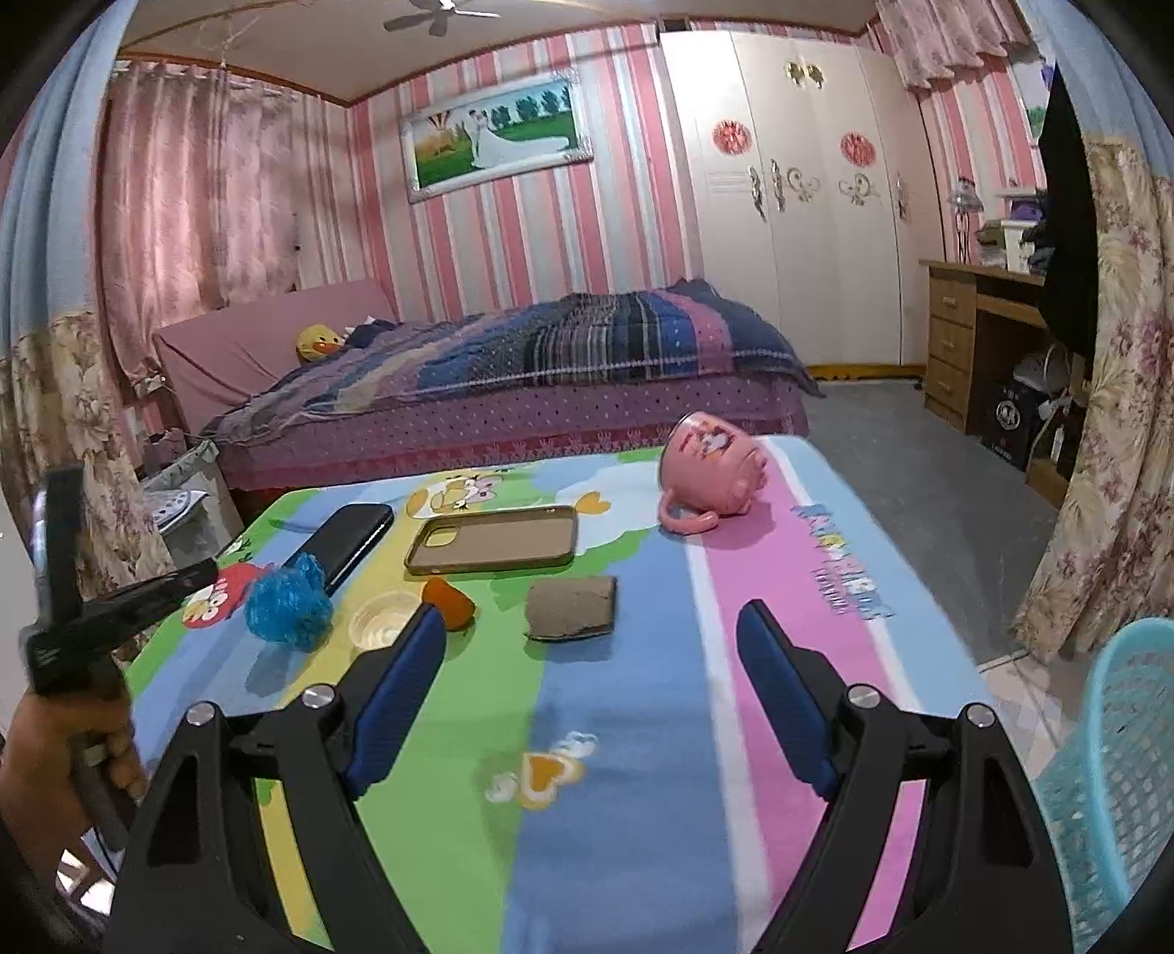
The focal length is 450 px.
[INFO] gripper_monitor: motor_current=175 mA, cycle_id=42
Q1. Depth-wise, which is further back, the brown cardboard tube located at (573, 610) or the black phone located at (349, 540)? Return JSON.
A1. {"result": "black phone"}

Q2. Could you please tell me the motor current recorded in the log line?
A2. 175 mA

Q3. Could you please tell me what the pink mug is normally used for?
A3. Holding drinks

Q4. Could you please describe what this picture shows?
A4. A gripper is held over a colourful cartoon-patterned table with small items on it, in a bedroom with striped wallpaper.

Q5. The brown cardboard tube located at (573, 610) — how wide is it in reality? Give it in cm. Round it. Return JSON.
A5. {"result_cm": 6}

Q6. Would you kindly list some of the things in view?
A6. There is a pink mug, a brown phone case, crumpled blue plastic, a bed, a wardrobe, a framed picture and a ceiling fan.

